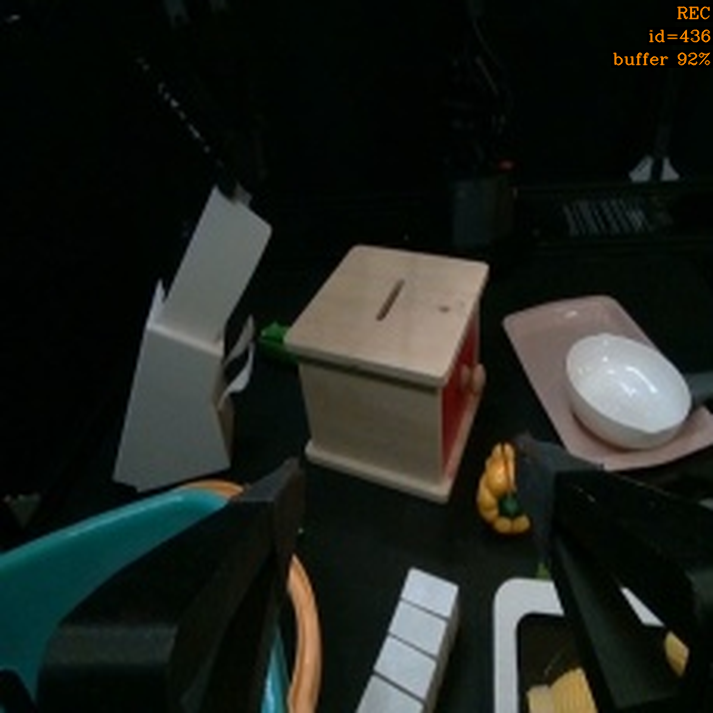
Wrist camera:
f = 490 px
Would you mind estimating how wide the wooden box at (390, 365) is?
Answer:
14.2 centimeters
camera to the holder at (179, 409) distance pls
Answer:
39.2 centimeters
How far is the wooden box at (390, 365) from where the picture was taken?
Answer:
35.2 centimeters
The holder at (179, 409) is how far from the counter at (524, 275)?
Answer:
41.7 centimeters
